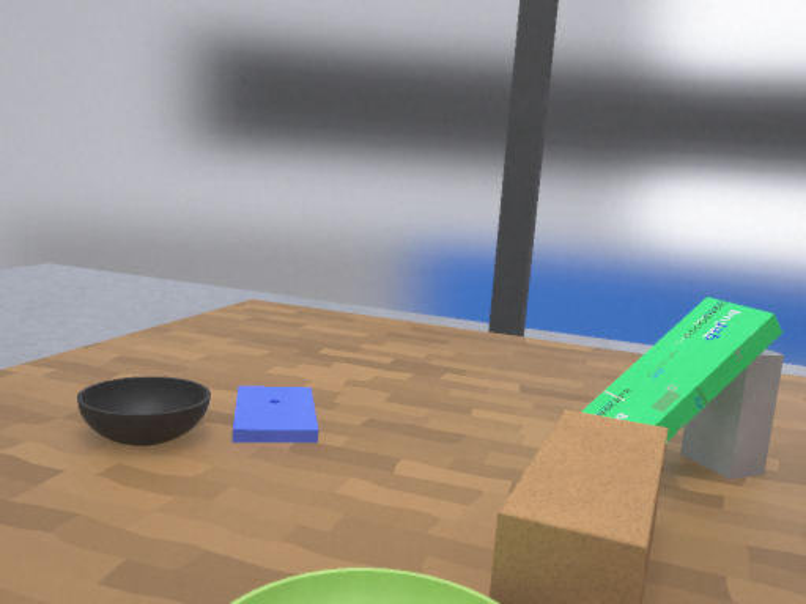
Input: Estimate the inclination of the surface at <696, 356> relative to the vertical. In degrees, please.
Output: 51
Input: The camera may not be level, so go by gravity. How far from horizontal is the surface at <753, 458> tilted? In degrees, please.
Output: 90
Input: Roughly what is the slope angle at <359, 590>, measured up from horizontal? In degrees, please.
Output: 70
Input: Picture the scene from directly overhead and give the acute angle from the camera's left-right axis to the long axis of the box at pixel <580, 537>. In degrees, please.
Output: 68
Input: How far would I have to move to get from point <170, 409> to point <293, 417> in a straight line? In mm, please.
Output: 95
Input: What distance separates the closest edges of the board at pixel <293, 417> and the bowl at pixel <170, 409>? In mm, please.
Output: 22
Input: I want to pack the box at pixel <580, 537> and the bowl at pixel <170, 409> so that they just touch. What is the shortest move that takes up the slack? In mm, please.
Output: 248
